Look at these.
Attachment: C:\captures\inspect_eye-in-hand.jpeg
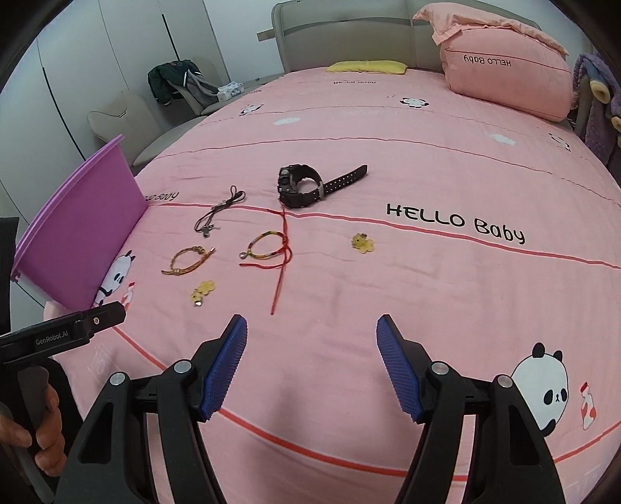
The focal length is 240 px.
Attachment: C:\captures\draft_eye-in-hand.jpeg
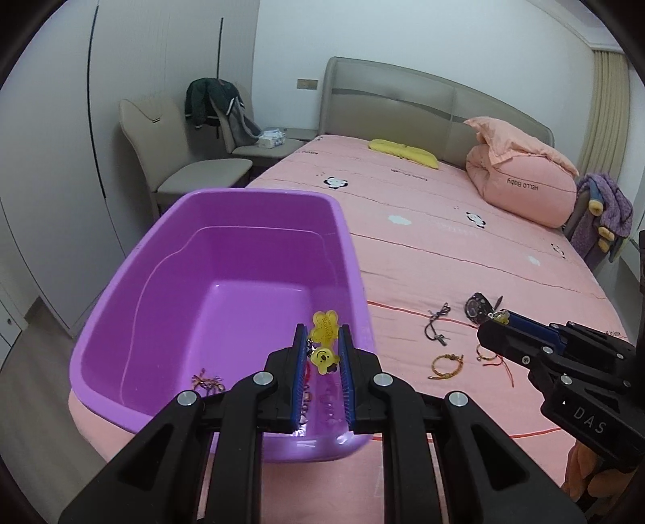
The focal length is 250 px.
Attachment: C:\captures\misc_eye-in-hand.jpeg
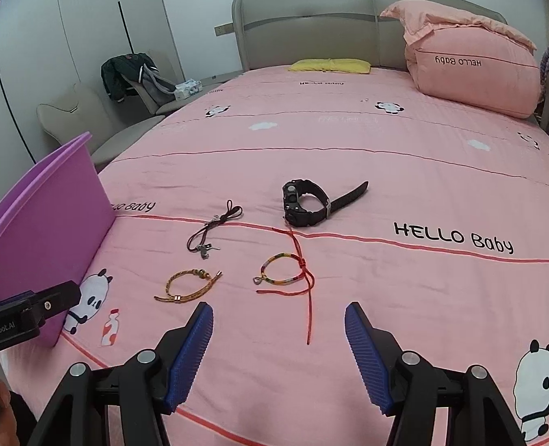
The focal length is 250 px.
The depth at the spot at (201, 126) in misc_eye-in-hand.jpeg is 721 millimetres.
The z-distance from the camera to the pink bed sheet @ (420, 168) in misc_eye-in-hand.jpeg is 395 millimetres.
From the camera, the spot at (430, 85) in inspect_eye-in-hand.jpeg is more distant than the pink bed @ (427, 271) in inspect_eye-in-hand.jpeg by 513 millimetres.
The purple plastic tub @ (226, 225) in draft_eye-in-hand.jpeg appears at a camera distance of 392 millimetres.
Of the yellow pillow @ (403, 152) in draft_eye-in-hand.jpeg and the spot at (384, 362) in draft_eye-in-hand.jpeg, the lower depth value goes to the spot at (384, 362) in draft_eye-in-hand.jpeg.
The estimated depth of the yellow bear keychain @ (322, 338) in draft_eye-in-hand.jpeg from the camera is 119 millimetres.
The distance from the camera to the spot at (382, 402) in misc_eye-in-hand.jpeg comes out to 57 millimetres.
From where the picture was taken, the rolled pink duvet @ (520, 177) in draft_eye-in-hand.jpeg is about 855 millimetres away.
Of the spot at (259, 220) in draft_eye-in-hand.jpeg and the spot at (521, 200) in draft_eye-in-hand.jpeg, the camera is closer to the spot at (259, 220) in draft_eye-in-hand.jpeg.
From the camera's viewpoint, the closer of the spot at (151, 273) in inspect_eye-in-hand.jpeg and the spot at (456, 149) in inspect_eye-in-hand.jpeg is the spot at (151, 273) in inspect_eye-in-hand.jpeg.
